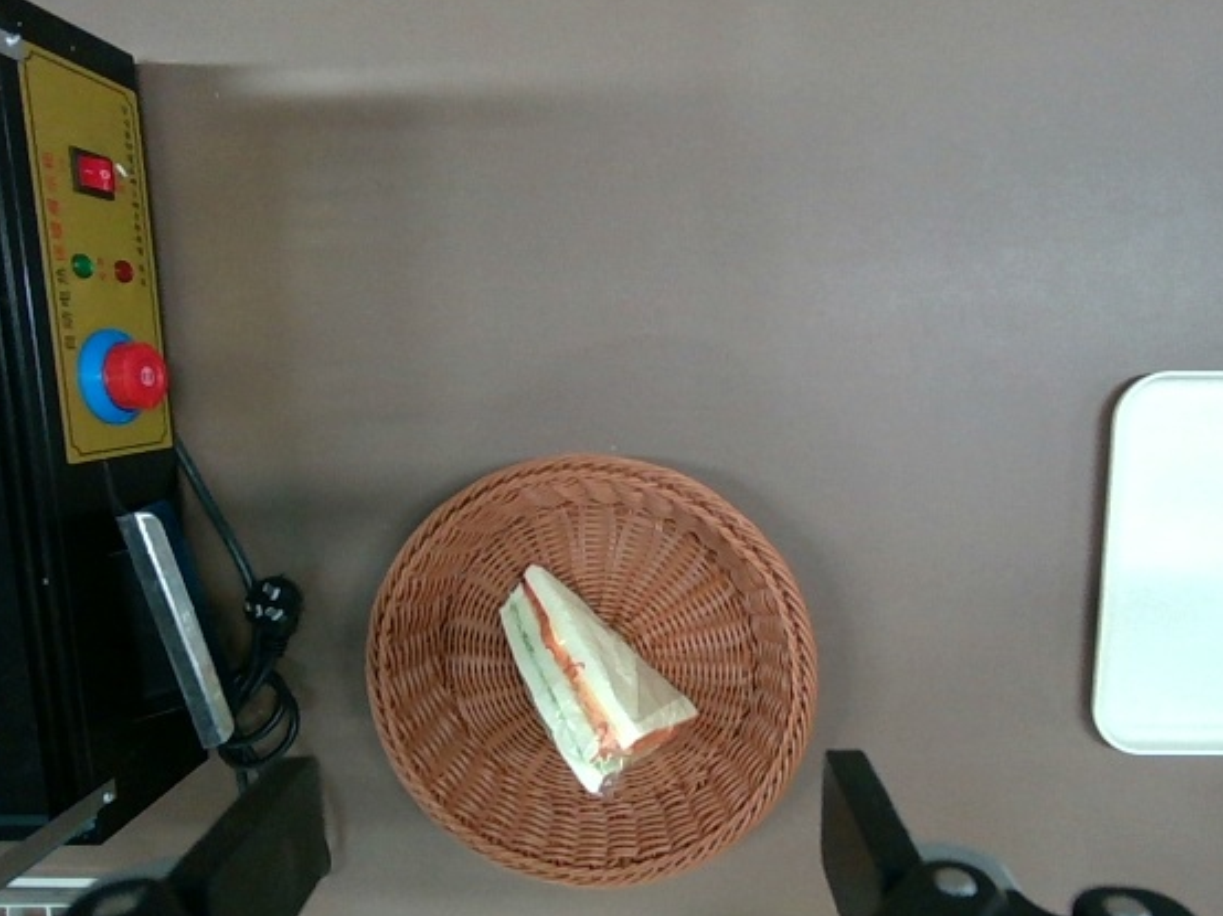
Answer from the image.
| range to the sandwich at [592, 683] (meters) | 0.512 |
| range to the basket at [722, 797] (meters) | 0.583 |
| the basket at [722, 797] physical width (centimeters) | 29.1 |
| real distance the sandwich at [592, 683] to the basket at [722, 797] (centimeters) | 14.4 |
